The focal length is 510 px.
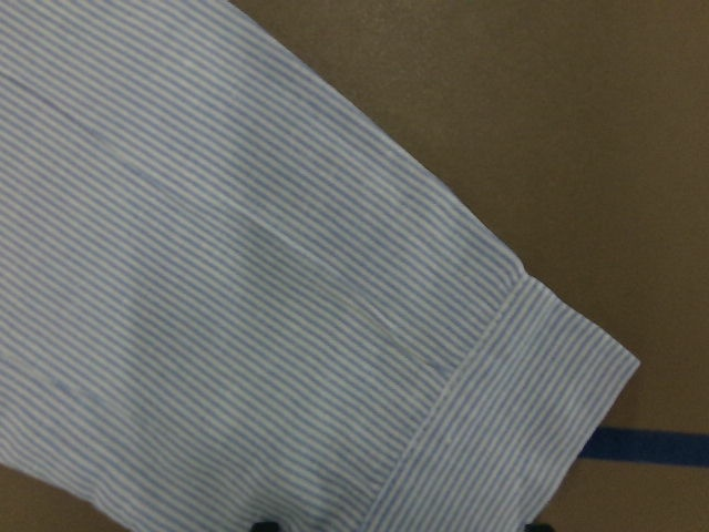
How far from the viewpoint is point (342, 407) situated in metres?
0.148

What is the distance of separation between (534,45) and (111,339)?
146mm

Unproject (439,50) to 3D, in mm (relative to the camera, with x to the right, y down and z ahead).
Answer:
(24, -61, 145)

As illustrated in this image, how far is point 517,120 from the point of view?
14.6 cm

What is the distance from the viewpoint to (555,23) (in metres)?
0.145

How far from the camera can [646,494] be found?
15.0cm

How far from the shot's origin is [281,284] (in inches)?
5.79

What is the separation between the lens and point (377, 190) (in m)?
0.146

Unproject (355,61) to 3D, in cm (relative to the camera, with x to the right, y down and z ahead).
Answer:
(0.0, -5.7, 14.5)

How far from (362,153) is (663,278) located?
0.094 metres

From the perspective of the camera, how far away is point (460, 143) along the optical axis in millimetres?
146

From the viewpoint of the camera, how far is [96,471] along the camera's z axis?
145mm

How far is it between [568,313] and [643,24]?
8.5cm

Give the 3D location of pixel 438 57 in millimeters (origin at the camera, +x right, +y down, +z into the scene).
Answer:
(23, -59, 145)

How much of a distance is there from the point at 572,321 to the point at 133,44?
0.482 ft

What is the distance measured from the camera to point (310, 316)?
0.148 m

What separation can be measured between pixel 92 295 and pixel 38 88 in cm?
6.0
